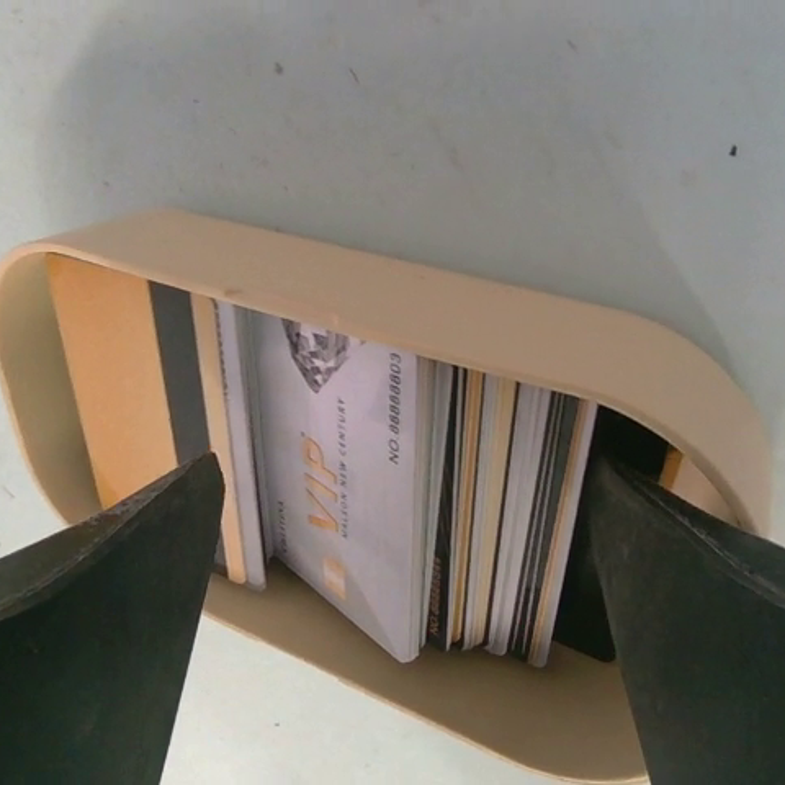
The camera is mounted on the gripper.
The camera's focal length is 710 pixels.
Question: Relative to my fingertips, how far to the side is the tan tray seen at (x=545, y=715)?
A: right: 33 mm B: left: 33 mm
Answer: A

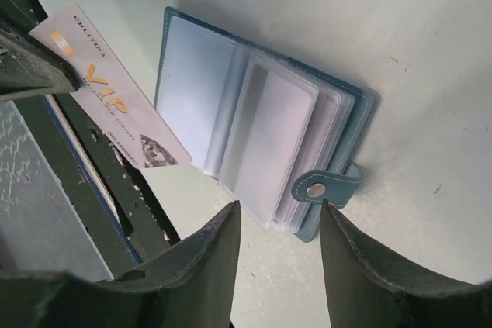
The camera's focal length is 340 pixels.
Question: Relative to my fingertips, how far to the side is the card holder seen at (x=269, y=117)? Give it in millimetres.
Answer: Left: 6 mm

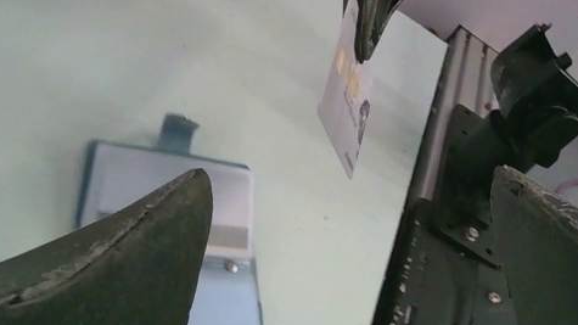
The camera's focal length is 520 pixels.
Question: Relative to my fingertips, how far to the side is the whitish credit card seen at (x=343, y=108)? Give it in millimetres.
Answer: Left: 3 mm

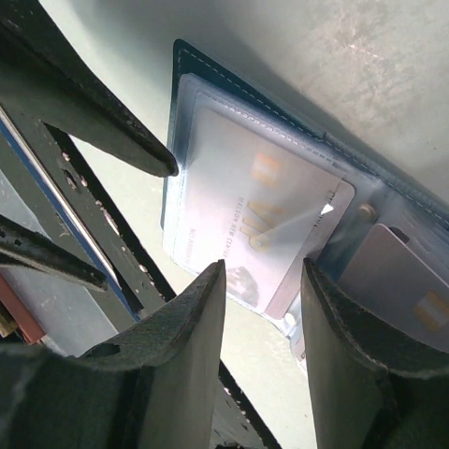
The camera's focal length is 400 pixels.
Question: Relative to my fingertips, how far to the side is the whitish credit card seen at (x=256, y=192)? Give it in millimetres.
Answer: Left: 2 mm

